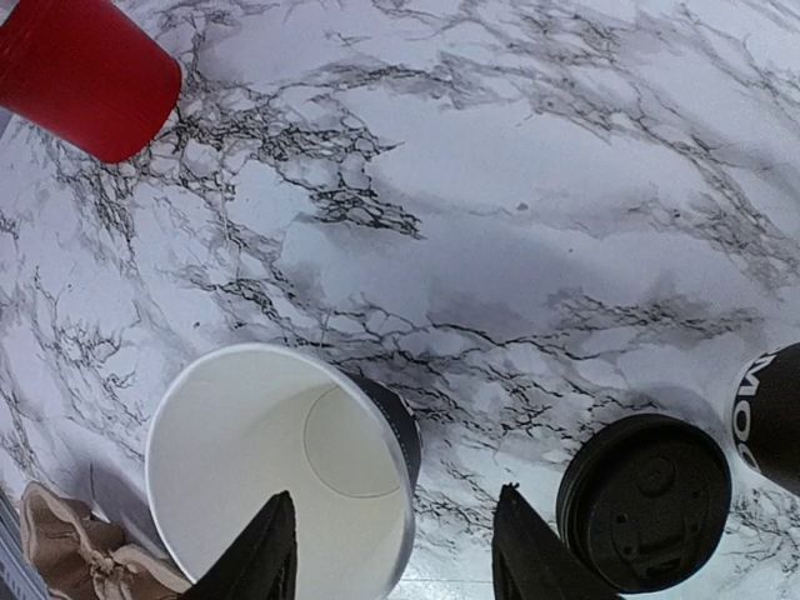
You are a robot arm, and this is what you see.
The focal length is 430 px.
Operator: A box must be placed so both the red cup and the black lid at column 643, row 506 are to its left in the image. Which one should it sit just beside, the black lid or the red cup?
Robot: The black lid
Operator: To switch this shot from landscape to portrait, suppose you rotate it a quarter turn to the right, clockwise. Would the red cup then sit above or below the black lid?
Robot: Above
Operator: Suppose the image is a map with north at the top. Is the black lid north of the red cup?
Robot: No
